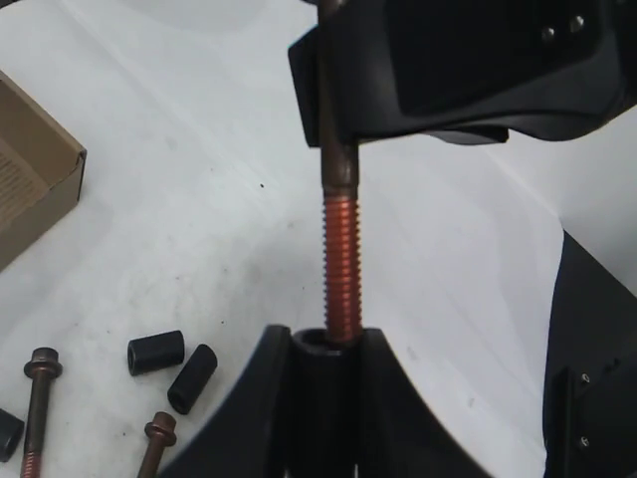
Q1. Which object lies further away from the lens, the spot at pixel <318, 230> or the black sleeve at pixel <320, 377>?
A1. The spot at pixel <318, 230> is farther.

Q2. From where this photo was taken, how far away is the bolt at pixel <341, 249>?
A2. 0.103 meters from the camera.

Q3. What is the true 3D distance from the bolt at pixel <341, 249> to the black sleeve at pixel <320, 377>?
A3. Somewhere around 0.026 meters.

Q4. Give me the range from the camera to the spot at pixel <261, 120>.
A4. Roughly 0.411 meters.

Q5. Which of the spot at pixel <143, 402> and the spot at pixel <204, 184> is the camera farther from?
A5. The spot at pixel <204, 184>, by depth.

